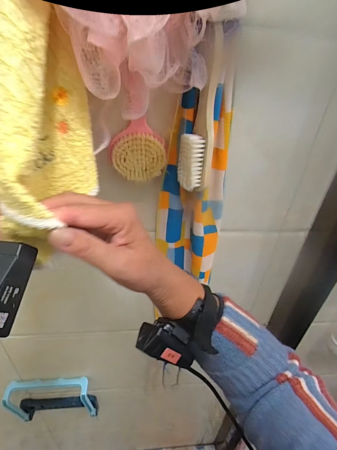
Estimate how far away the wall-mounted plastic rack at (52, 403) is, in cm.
74.0
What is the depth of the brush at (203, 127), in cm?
31.4
